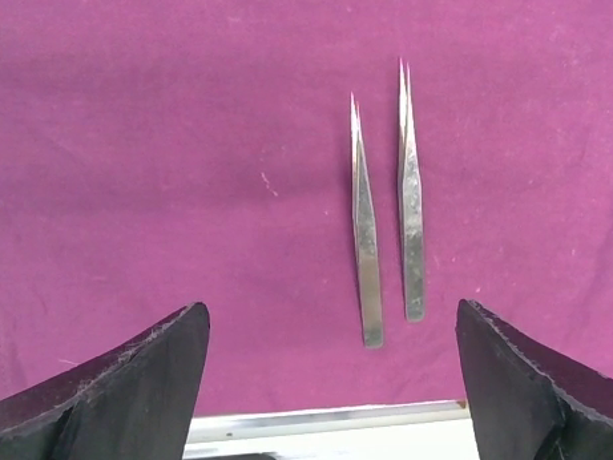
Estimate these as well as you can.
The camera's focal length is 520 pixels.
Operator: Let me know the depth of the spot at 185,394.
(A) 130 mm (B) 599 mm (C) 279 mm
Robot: A
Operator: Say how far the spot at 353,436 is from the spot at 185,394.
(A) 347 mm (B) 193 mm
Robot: B
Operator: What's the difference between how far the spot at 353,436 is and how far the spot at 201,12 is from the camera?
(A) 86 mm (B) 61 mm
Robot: A
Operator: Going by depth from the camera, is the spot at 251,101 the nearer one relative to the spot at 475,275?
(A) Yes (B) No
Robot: A
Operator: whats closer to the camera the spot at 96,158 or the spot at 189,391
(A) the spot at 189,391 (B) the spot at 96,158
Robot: A
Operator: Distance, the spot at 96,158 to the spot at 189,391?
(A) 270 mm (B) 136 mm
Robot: B
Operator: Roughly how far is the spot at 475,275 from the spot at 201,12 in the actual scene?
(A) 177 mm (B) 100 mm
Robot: A
